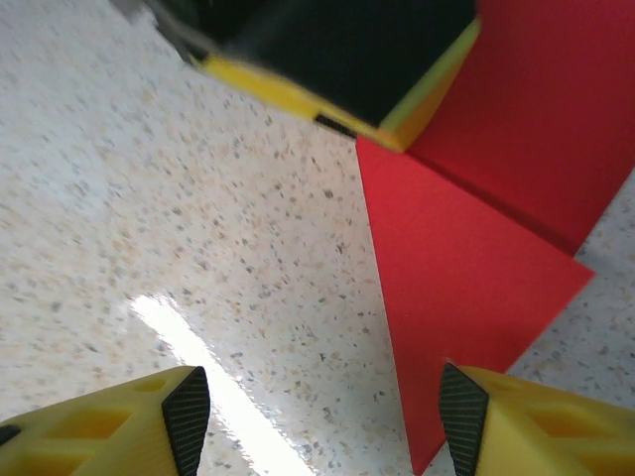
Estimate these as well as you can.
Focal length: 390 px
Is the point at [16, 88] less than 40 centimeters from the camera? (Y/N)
Y.
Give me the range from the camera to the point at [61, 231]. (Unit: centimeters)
18.8 centimeters.
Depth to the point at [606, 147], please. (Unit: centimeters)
14.8 centimeters.
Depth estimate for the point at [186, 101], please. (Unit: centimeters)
19.0 centimeters.
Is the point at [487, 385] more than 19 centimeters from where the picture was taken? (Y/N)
N.
